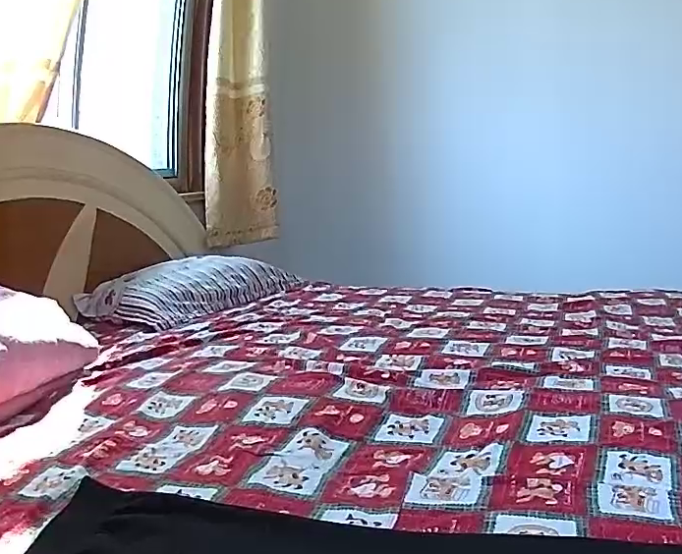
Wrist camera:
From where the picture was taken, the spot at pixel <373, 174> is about 267.2 cm away.
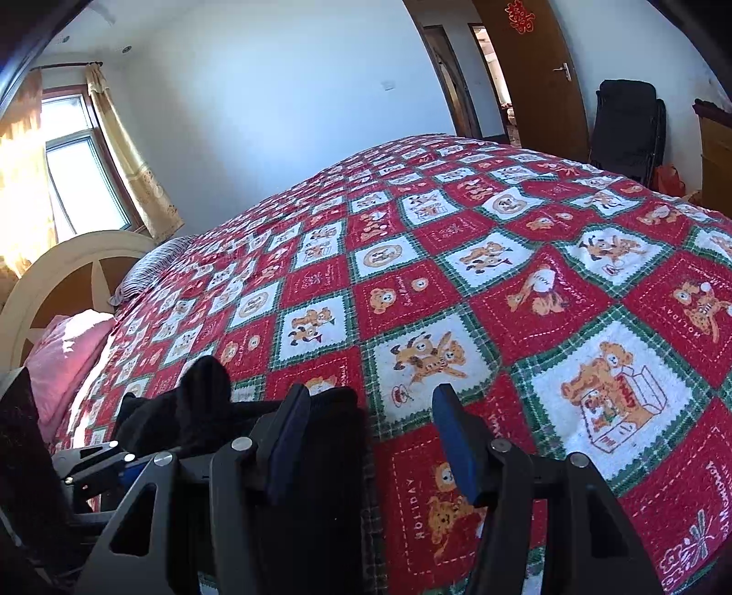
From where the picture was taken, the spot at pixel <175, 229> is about 162.9 cm away.
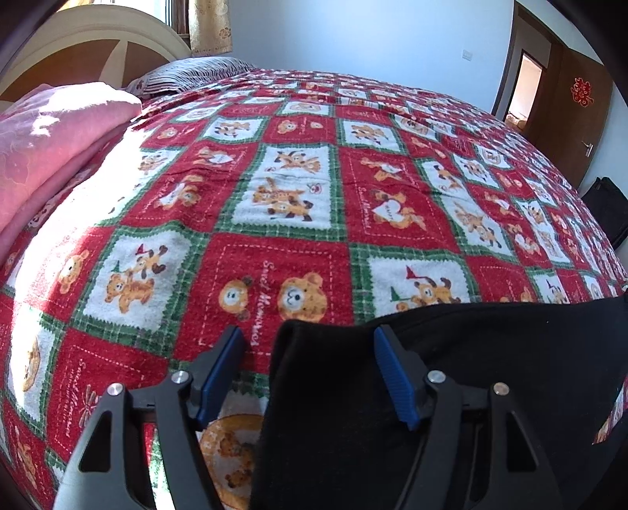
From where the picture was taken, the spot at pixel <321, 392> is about 9.6 cm away.
